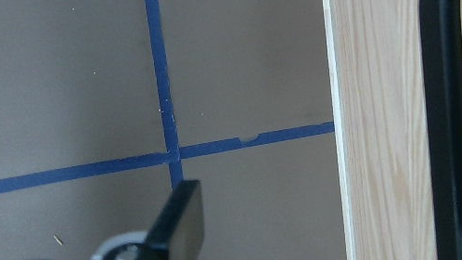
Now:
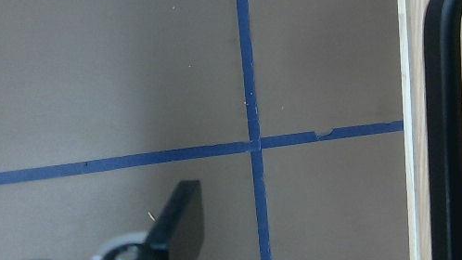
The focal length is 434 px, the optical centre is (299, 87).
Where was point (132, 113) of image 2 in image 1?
[30, 127]
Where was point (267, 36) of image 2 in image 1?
[181, 37]
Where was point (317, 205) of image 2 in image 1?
[245, 216]
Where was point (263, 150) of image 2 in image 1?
[183, 161]
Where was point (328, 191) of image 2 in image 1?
[257, 201]
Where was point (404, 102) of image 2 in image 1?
[333, 102]
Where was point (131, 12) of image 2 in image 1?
[24, 15]
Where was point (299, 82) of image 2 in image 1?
[219, 85]
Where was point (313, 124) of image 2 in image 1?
[236, 130]
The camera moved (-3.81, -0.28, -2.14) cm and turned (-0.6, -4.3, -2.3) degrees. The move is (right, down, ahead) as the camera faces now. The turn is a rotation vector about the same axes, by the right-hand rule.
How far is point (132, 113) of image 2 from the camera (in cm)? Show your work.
Same point in image 1: (30, 127)
Lens distortion: small
Corrected for the turn = (30, 127) rotated by (0.6, 4.3, 2.3) degrees = (72, 111)
Parallax in x = 72 − 132 = -60 px
Pixels from centre = 72 − 299 = -227 px
Depth = (focal length × move right − pixels from centre × move ahead) ÷ parallax = (434 × (-3.81) − (-227) × (-2.14)) ÷ (-60) = (-1653.54 − 485.78) ÷ (-60) = -2139.32 ÷ (-60) = 35.7 cm
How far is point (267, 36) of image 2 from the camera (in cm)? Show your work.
Same point in image 1: (181, 37)
Lens distortion: small
Corrected for the turn = (181, 37) rotated by (0.6, 4.3, 2.3) degrees = (217, 29)
Parallax in x = 217 − 267 = -50 px
Pixels from centre = 217 − 299 = -82 px
Depth = (focal length × move right − pixels from centre × move ahead) ÷ parallax = (434 × (-3.81) − (-82) × (-2.14)) ÷ (-50) = (-1653.54 − 175.48) ÷ (-50) = -1829.02 ÷ (-50) = 36.6 cm
